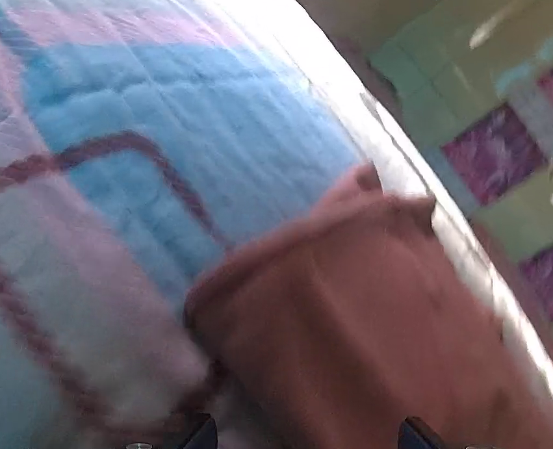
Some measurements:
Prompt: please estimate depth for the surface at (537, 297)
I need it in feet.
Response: roughly 7.9 ft

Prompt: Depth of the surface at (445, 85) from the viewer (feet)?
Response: roughly 7.7 ft

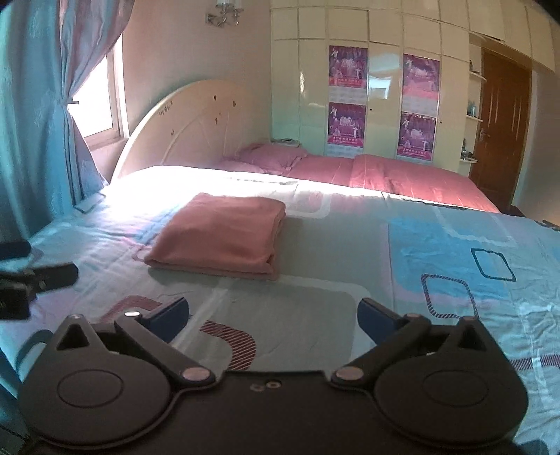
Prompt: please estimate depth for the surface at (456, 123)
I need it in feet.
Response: roughly 6.8 ft

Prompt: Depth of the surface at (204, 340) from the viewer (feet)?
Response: roughly 1.1 ft

